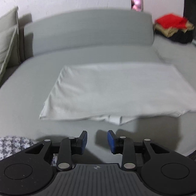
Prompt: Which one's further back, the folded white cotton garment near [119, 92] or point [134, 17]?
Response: Point [134, 17], by depth.

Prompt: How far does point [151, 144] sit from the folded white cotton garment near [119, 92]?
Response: About 20 cm.

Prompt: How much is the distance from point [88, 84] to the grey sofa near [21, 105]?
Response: The distance is about 22 cm.

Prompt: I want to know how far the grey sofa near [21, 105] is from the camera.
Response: I'd say 28 cm.

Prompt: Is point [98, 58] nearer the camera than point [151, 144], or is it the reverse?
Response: Point [151, 144] is the nearer one.

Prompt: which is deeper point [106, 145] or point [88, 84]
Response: Point [88, 84] is more distant.

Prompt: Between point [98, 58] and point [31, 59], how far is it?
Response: roughly 43 cm

